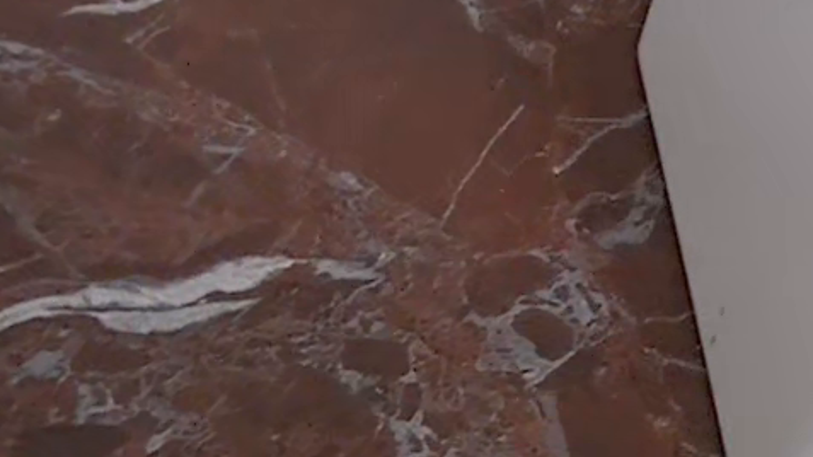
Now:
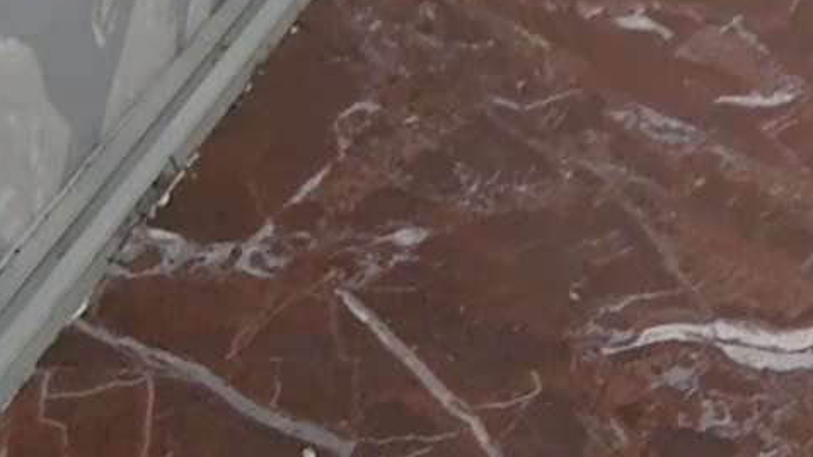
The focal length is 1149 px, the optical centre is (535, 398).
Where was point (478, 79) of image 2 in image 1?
out of view
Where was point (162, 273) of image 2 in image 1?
out of view
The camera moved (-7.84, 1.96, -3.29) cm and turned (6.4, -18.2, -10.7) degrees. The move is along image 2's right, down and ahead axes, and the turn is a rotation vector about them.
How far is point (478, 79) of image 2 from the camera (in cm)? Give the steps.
Same point in image 1: out of view, so can't triangulate
Estimated depth: about 45.3 cm
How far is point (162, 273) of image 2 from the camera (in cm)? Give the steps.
Same point in image 1: out of view, so can't triangulate
Estimated depth: about 39.7 cm
